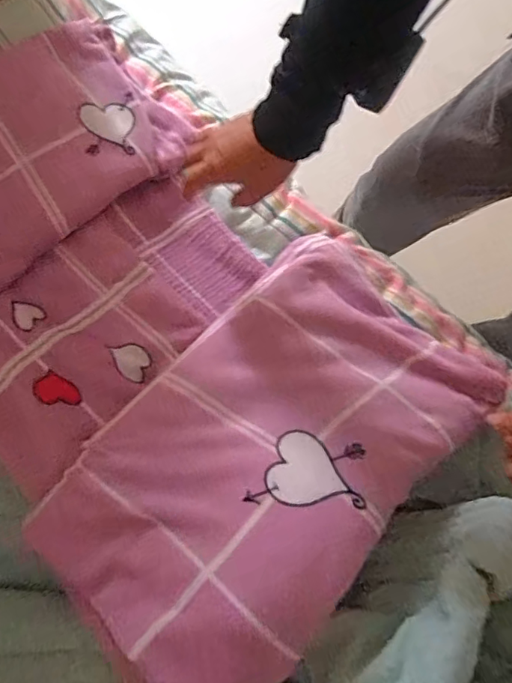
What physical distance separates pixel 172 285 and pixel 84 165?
0.647 ft

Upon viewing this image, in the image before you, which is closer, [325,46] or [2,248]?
[325,46]

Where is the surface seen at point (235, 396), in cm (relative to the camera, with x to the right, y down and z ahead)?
(-2.7, 5.5, 55.8)

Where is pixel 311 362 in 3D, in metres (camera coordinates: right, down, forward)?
(0.057, 0.018, 0.587)

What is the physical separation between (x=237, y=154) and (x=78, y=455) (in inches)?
14.56

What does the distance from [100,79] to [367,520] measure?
623mm

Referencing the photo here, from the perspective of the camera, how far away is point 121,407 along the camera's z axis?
1.902 feet

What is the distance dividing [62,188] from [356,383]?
16.93 inches

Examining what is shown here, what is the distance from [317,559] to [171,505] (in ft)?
0.461

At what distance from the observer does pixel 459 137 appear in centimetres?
61.7

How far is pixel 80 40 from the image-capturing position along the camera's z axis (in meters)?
0.626

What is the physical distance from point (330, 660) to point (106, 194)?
55.6 centimetres

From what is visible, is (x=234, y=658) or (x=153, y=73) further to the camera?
(x=153, y=73)

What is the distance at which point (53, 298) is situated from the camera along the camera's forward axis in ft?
1.949

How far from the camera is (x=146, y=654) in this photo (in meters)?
0.459

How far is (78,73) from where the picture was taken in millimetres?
610

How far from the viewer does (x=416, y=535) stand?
0.598 metres

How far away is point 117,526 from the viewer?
0.506m

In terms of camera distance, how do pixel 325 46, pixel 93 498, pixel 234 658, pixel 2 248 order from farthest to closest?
pixel 2 248, pixel 93 498, pixel 234 658, pixel 325 46

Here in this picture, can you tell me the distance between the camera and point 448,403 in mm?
601

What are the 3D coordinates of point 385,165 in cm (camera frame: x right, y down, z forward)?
(17.6, -25.3, 71.4)

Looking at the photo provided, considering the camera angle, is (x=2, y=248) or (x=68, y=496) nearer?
(x=68, y=496)

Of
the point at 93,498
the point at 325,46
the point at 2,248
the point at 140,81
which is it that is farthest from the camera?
the point at 140,81
